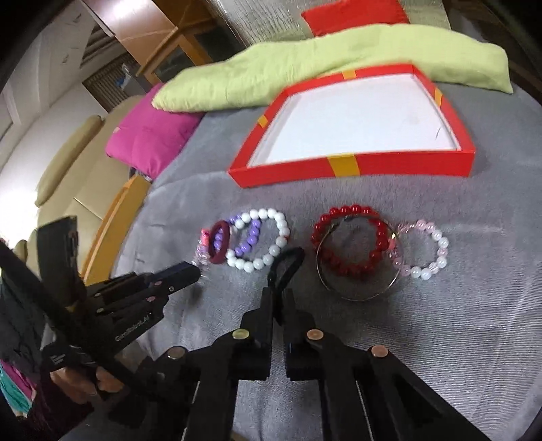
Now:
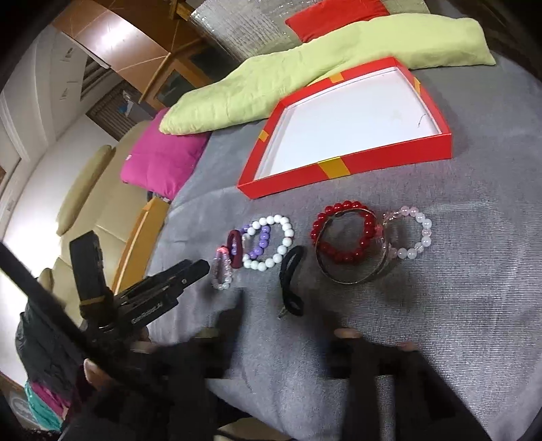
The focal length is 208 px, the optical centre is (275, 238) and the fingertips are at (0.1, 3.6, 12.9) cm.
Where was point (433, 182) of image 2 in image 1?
[450, 198]
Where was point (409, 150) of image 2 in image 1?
[428, 160]
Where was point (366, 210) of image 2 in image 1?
[379, 218]
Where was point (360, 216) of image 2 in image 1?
[370, 224]
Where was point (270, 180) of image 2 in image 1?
[267, 169]
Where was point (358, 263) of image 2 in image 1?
[366, 278]
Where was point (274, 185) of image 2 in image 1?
[271, 175]
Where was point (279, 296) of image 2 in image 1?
[267, 304]
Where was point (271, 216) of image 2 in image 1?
[264, 209]
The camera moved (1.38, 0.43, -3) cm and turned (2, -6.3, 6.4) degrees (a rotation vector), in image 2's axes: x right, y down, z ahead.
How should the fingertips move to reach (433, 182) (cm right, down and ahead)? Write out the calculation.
In image 1: (450, 198)
Lens distortion: too large to triangulate
Estimated depth: about 13.9 cm
Right of the camera: about 14.0 cm
Down from the camera: about -4.9 cm
From the fingertips = (right, down, depth) - fingertips = (14.0, -4.9, 13.9) - (0.1, 3.6, 12.9) = (13.9, -8.5, 1.0) cm
Between the fingers? no
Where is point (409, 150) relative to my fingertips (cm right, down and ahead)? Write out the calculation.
In image 1: (428, 160)
Lens distortion: too large to triangulate
Estimated depth: about 14.8 cm
Right of the camera: about 12.3 cm
Down from the camera: about -8.0 cm
From the fingertips = (right, down, depth) - fingertips = (12.3, -8.0, 14.8) - (0.1, 3.6, 12.9) = (12.2, -11.6, 1.9) cm
Between the fingers? no
